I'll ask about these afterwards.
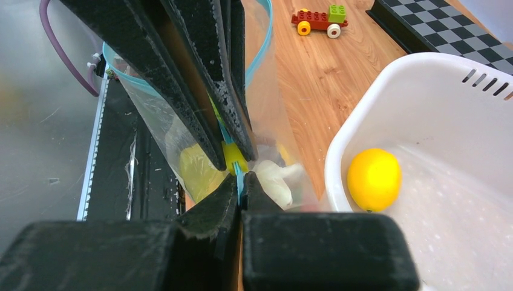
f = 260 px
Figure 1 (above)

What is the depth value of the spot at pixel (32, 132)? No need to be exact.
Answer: 40 cm
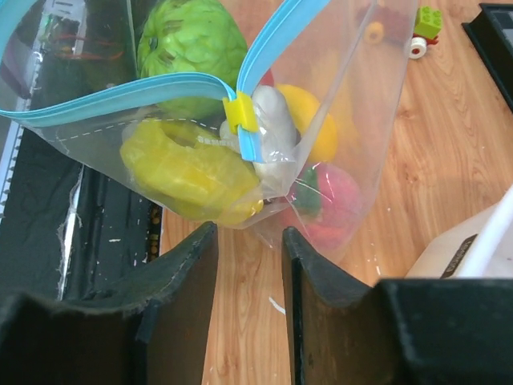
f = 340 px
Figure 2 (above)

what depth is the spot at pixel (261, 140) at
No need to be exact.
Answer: 14 cm
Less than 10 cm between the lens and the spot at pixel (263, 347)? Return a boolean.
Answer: False
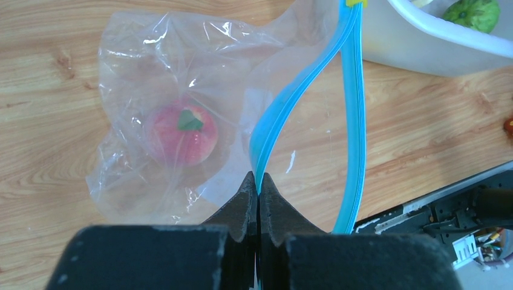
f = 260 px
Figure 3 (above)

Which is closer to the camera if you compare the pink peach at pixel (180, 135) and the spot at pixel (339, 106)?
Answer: The pink peach at pixel (180, 135)
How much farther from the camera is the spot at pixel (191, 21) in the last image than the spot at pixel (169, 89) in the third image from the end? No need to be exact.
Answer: 24 cm
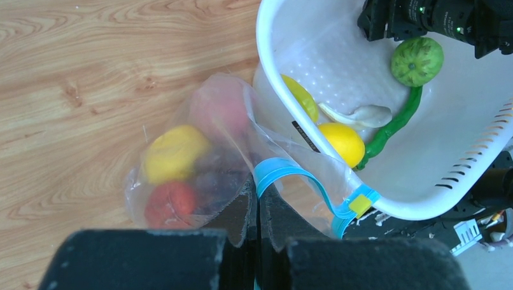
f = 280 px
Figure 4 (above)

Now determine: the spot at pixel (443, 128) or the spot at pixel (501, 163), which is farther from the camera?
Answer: The spot at pixel (501, 163)
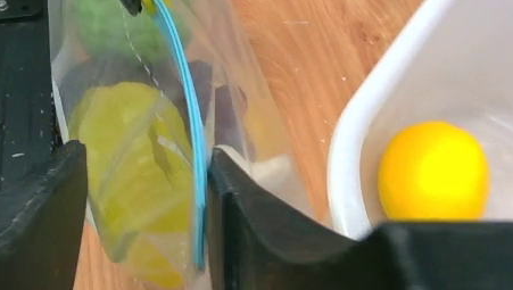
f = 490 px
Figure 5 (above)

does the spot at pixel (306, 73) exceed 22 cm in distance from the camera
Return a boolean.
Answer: True
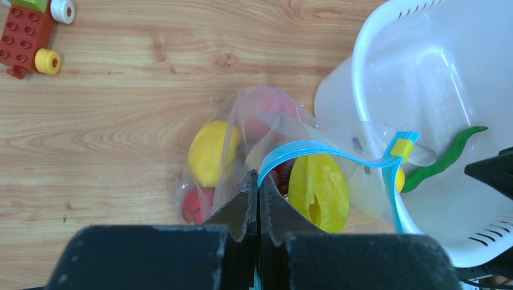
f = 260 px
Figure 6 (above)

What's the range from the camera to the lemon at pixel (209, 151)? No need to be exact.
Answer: 30 cm
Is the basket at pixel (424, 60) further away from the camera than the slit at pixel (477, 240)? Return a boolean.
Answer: True
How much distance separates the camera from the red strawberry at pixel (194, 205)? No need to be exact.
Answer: 31 cm
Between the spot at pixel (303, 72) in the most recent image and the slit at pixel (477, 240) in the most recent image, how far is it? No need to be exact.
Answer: 30 cm
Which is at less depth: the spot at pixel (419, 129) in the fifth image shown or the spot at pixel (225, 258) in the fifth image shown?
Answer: The spot at pixel (225, 258) in the fifth image shown
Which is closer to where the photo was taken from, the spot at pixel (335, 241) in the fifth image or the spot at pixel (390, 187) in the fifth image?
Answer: The spot at pixel (335, 241) in the fifth image
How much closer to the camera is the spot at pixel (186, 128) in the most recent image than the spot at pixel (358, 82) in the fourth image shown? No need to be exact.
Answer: 10 cm
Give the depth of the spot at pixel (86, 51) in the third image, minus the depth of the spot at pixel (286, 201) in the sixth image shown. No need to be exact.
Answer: 19 cm
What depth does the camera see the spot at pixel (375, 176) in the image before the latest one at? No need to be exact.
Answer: 39 cm
